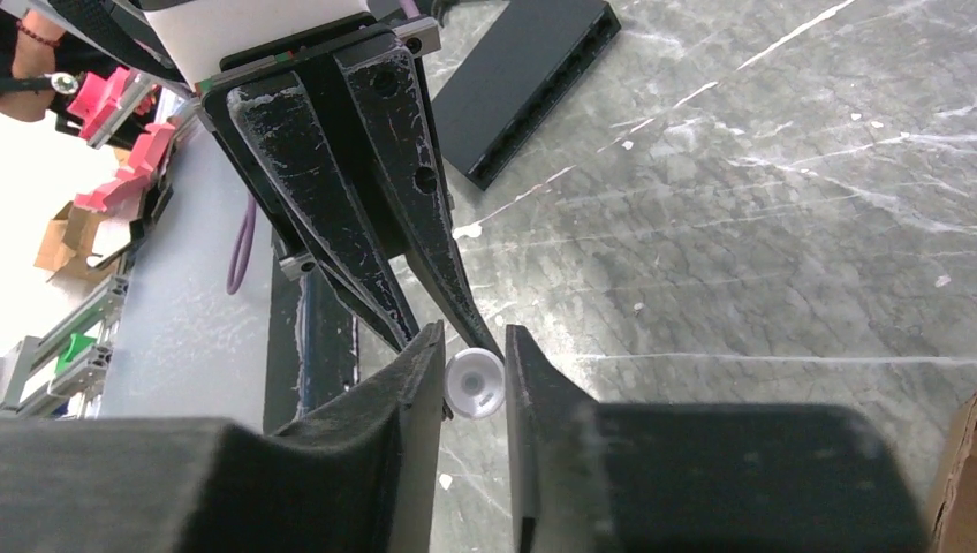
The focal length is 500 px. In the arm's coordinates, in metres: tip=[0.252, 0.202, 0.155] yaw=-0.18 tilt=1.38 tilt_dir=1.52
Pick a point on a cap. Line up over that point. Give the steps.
Cap: pixel (475, 381)
Spot straight below the gripper: (478, 336)
Offset right in the picture ≈ -0.002 m
Offset up in the picture ≈ -0.014 m
Picture right, in the arm's axes = (cos(yaw), sin(yaw)) = (cos(-0.18), sin(-0.18)) = (0.984, -0.179)
Picture up, in the arm's axes = (-sin(yaw), cos(yaw)) = (0.179, 0.984)
Move = offset right * picture right + offset up * picture up = -0.002 * (0.984, -0.179) + (-0.014) * (0.179, 0.984) = (-0.004, -0.013) m
Target = tip + move = (0.252, 0.202) + (-0.004, -0.013) = (0.248, 0.189) m
Length of the move = sqrt((-0.004)^2 + (-0.013)^2) = 0.014 m
Lined up already (within 0.02 m)? 0.014 < 0.02, so yes
